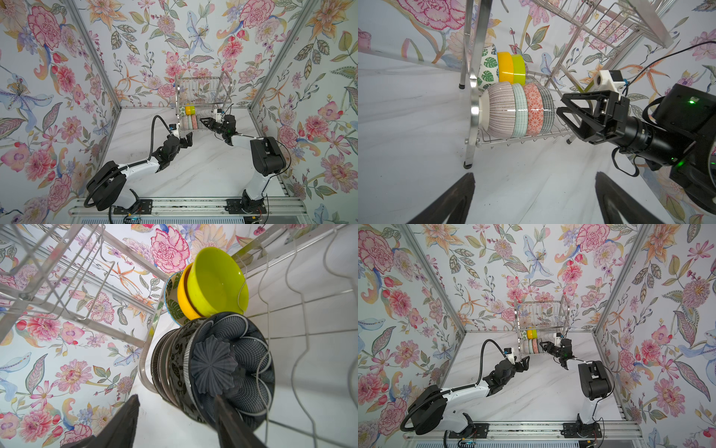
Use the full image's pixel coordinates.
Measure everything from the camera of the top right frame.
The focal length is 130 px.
**The rack leg at column 468, row 164: nearer than 30 cm to the end effector's fingertips? Return a boolean.**
True

**The green-leaf white bowl at column 488, row 68: nearer than 20 cm to the end effector's fingertips? Return a boolean.**
False

**The striped bowl at column 501, row 111: nearer than 8 cm to the end effector's fingertips? Return a boolean.**
False

